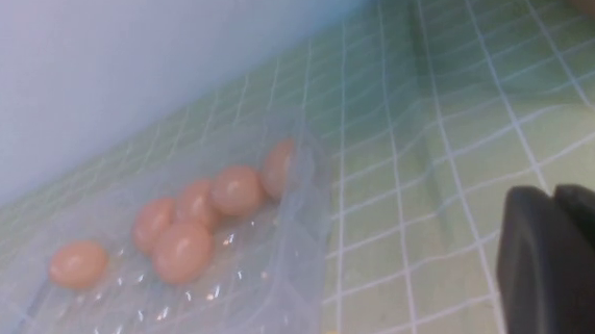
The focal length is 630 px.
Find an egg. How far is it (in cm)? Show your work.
Pixel: (183, 250)
Opposite edges: (159, 276), (206, 229)
Size in pixels = √((206 − 159)² + (276 − 229)²) = 66 px
Real size ≈ 4.9 cm
Depth = focal length × real size ÷ size in pixels = 630 × 4.9 ÷ 66 = 46.8 cm
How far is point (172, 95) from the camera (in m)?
0.814
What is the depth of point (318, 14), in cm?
74.1
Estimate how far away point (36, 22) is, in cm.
75.2
